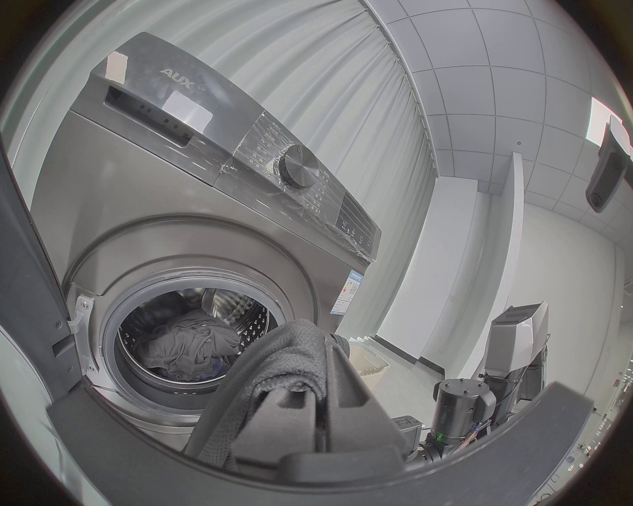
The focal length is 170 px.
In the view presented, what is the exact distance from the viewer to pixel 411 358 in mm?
1875

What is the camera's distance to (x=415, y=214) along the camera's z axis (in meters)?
2.049

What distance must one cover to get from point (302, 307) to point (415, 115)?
2.365 metres

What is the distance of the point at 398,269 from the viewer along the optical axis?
211.9 cm

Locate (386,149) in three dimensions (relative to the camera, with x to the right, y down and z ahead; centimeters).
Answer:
(60.7, -88.6, 127.4)

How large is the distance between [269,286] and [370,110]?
144.3 centimetres

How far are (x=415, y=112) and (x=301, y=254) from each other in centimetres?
233.2

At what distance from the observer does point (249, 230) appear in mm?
214

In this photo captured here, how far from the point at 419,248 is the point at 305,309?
254.2 cm

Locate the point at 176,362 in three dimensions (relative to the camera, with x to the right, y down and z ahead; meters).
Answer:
(-0.317, 0.251, 0.278)

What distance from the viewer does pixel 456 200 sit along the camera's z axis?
214.7 cm

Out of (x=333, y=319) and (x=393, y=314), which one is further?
(x=393, y=314)

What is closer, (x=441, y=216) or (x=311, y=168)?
(x=311, y=168)

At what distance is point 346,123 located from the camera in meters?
0.941

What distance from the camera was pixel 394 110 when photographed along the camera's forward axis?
121.1 centimetres

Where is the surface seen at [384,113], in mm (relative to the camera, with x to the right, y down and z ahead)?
(573, -1166, 1142)

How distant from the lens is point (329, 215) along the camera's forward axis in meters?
0.280

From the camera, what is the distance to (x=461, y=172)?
2066 mm

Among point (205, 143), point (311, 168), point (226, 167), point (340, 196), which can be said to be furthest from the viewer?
point (340, 196)

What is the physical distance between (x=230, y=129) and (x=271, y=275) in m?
0.205

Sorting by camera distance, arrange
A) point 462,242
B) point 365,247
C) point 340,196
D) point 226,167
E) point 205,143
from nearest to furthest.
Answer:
point 205,143
point 226,167
point 340,196
point 365,247
point 462,242

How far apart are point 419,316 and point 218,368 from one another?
2.422 metres
